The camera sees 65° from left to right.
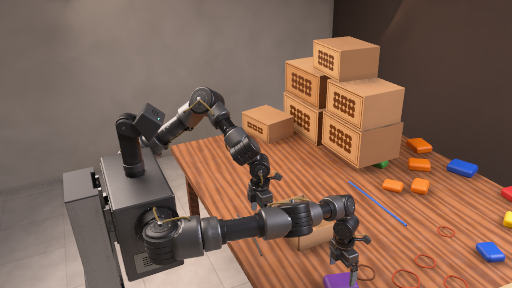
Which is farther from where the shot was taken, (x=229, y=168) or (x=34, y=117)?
(x=34, y=117)

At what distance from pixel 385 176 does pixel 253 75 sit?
2273mm

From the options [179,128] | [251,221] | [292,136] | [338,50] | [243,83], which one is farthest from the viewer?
[243,83]

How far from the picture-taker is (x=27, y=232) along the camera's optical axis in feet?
10.063

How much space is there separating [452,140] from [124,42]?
2.888 meters

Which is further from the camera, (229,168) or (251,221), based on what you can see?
(229,168)

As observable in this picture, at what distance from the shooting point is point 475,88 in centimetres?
293.3

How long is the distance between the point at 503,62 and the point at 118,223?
2706mm

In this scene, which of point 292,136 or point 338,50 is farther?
point 292,136

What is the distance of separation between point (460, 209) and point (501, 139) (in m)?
1.214

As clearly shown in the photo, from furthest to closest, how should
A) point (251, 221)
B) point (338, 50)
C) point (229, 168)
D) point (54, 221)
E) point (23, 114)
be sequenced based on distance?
point (23, 114)
point (54, 221)
point (229, 168)
point (338, 50)
point (251, 221)

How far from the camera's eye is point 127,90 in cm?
369.3

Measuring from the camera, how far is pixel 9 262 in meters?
2.774

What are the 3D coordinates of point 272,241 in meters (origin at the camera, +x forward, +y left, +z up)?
(1.770, -0.073, -0.431)

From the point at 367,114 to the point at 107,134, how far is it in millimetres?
2592

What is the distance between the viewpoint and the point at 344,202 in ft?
4.268

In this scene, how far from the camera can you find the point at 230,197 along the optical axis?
2.092 metres

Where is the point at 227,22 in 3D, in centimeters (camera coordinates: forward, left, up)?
(384.1, 27.4, 116.7)

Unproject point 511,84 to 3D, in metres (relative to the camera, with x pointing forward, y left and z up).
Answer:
(2.681, -1.713, 0.399)

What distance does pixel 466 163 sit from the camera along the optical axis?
7.339 ft

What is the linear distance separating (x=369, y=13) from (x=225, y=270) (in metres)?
2.688

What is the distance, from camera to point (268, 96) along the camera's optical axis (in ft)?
14.304

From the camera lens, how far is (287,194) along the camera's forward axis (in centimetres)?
210.1
